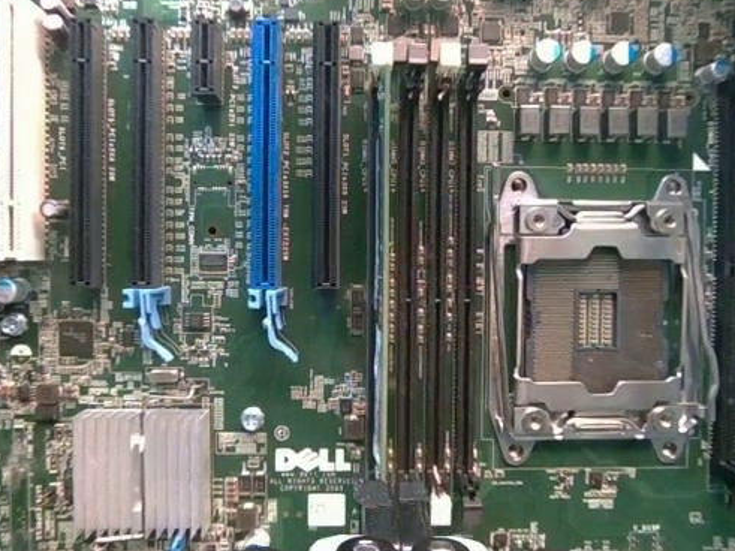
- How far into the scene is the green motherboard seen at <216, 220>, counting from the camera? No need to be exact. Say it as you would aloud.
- Two hundred five millimetres.
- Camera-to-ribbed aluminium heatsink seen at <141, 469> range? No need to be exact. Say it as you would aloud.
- One hundred ninety-nine millimetres.
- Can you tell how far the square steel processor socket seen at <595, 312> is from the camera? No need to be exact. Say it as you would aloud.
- Two hundred nine millimetres.
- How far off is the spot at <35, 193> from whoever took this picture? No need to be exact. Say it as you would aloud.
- One hundred ninety-five millimetres.
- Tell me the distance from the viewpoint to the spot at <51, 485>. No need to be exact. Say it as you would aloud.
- Two hundred five millimetres.
